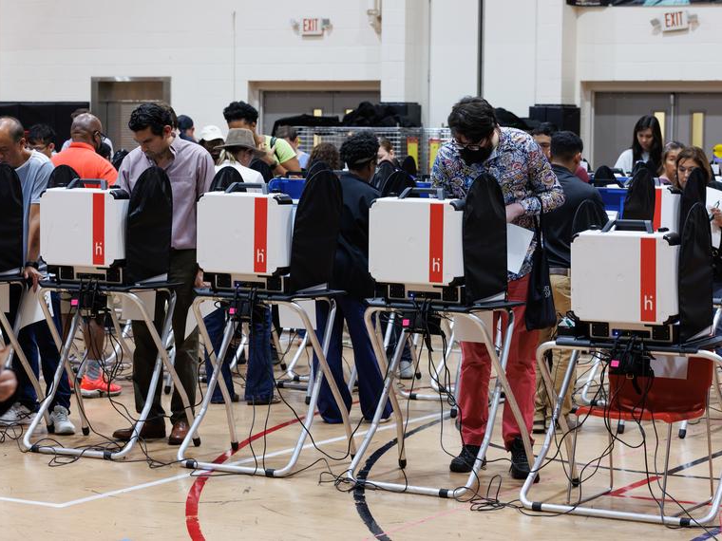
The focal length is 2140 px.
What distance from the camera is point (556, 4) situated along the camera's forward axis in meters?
23.2

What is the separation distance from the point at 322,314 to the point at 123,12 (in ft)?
56.3

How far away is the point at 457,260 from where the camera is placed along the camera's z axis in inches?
324

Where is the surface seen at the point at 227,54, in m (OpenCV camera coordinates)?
(-1.66, -2.69, 26.62)

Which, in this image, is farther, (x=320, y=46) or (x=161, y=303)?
(x=320, y=46)

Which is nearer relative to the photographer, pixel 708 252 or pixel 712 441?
pixel 708 252

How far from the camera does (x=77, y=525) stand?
794 cm

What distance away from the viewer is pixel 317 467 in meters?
9.46

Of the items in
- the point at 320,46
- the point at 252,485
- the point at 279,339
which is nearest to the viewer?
the point at 252,485

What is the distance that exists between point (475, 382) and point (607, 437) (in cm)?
176

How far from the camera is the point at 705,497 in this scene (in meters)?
8.60

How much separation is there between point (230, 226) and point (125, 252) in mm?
613

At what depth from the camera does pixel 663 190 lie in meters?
12.1

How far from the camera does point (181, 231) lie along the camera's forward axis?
1004 centimetres

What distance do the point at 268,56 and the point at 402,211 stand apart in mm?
18193

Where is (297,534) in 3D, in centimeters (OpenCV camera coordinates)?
(-23, 96, 774)

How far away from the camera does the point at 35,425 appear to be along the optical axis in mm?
9923

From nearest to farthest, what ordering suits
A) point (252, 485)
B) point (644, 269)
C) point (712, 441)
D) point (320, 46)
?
point (644, 269), point (252, 485), point (712, 441), point (320, 46)

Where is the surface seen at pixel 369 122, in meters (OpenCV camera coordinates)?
(0.09, -1.60, 23.17)

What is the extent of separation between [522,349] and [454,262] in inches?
33.7

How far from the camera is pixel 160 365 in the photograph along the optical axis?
32.1ft

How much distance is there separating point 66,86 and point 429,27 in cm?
595

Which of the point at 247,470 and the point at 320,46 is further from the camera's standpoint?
the point at 320,46
